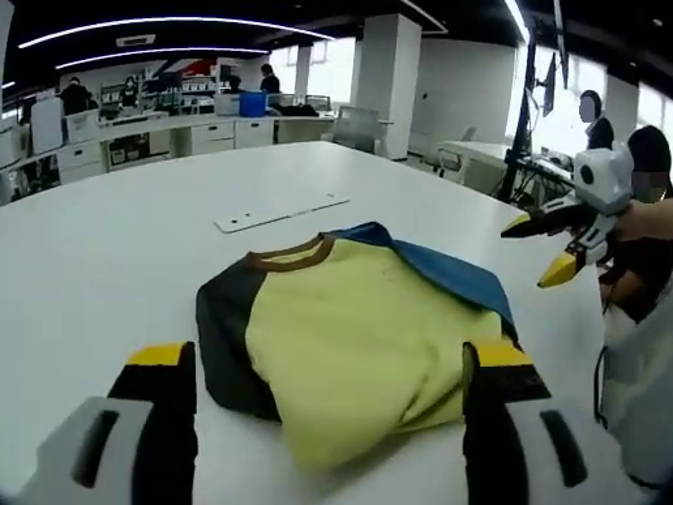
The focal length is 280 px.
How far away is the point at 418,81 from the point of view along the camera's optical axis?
4284 millimetres

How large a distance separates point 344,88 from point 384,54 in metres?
1.524

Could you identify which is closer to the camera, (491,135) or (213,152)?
(213,152)

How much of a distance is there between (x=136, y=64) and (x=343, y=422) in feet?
22.610

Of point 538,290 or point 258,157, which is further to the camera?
point 258,157

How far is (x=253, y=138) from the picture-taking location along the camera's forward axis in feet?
7.305

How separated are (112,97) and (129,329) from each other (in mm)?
6192

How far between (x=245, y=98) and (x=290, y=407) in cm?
264.0

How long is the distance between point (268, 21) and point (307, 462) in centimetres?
585.2

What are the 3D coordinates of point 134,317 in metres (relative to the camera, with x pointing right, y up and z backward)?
(-0.221, -0.078, -0.238)

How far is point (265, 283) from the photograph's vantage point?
314 mm

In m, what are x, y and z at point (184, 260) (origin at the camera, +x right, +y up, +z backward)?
(-0.210, -0.014, -0.341)

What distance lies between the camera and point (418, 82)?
4294 millimetres

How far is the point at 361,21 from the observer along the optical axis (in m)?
3.481

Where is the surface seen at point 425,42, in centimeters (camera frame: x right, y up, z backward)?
(174.6, 387.6, -384.3)

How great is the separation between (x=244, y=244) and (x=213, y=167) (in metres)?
0.471

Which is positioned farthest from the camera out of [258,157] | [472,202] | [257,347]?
[258,157]

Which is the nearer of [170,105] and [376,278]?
[376,278]

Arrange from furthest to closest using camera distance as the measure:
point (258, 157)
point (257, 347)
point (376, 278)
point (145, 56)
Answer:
point (145, 56) > point (258, 157) > point (376, 278) > point (257, 347)

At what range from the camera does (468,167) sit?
2179mm

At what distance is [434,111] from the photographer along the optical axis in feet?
14.149

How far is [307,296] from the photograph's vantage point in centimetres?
30.4

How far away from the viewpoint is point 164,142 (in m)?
3.496
